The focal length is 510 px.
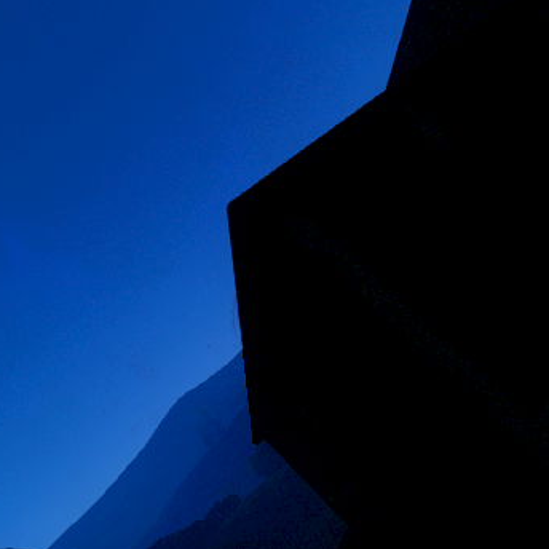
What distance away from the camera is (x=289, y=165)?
309 cm

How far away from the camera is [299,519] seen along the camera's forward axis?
41.5 meters

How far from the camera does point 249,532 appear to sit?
4179 cm

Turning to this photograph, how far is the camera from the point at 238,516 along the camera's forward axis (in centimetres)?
4666

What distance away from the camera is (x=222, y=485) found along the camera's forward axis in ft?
265

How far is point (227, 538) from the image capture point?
138 feet
